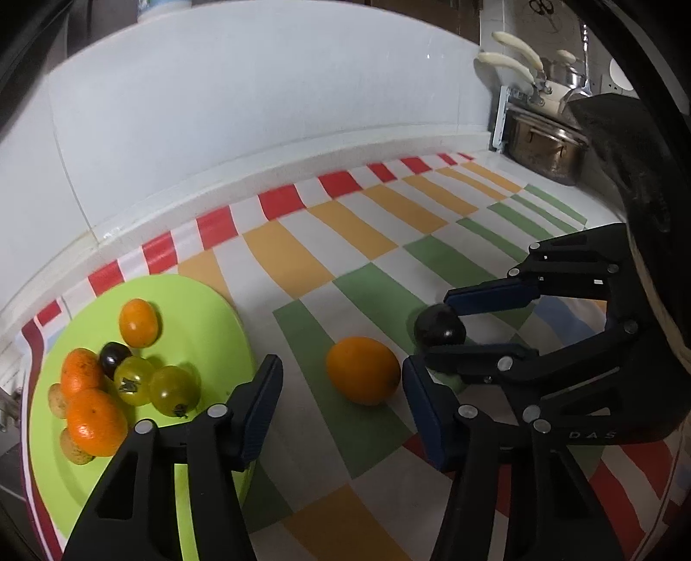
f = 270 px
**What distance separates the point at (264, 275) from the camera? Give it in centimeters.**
Somewhere near 19.7 cm.

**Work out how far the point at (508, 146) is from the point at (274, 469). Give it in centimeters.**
That's roughly 66.3 cm.

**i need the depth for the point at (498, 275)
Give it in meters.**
The camera is 0.189 m from the point at (498, 275).

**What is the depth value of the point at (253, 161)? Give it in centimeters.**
Its depth is about 24.8 cm.

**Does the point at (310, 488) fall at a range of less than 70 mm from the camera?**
No

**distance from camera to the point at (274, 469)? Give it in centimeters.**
10.3 cm from the camera.

